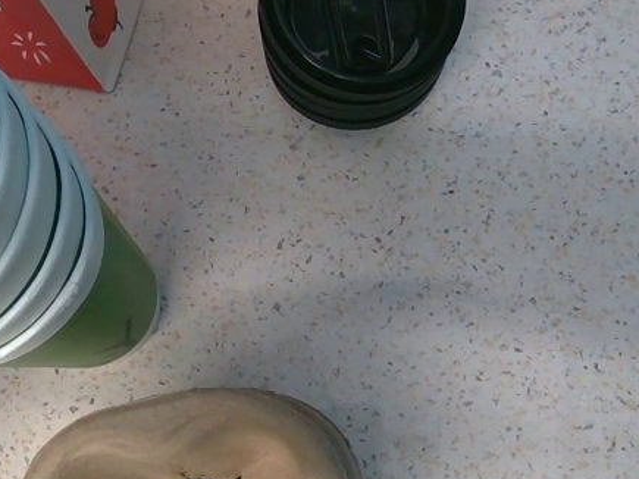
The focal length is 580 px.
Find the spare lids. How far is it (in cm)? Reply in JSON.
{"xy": [362, 28], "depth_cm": 25.3}
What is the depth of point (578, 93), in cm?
28.7
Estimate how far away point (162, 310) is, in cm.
28.5
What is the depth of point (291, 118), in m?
0.30
